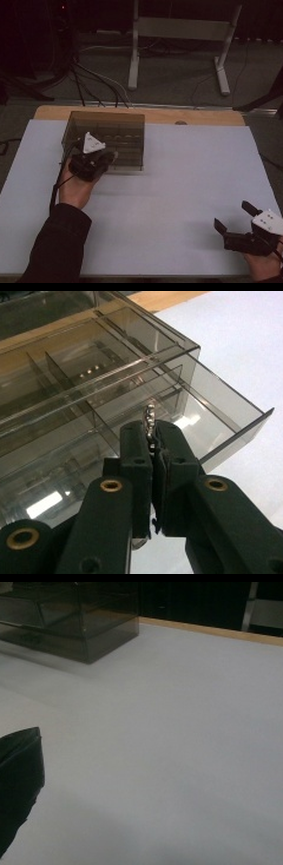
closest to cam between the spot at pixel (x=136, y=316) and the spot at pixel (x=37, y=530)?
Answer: The spot at pixel (x=37, y=530).
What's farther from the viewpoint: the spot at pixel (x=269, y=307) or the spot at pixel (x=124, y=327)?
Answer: The spot at pixel (x=269, y=307).
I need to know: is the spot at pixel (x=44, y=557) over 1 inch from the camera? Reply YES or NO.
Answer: YES.
